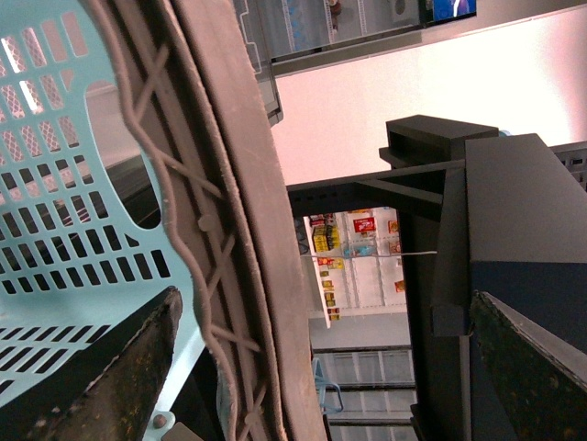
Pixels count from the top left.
The side offset from the fingertips to the turquoise basket at x=74, y=201 works out to 17.4 cm to the left.
